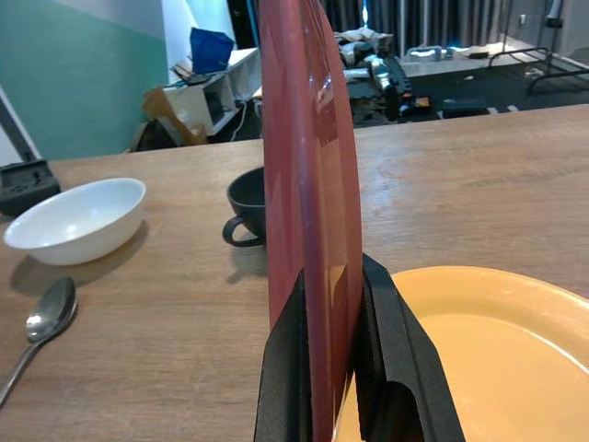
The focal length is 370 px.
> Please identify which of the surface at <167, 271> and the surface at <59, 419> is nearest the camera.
surface at <59, 419>
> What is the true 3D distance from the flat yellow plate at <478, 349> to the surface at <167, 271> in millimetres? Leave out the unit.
278
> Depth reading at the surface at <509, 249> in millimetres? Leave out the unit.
313
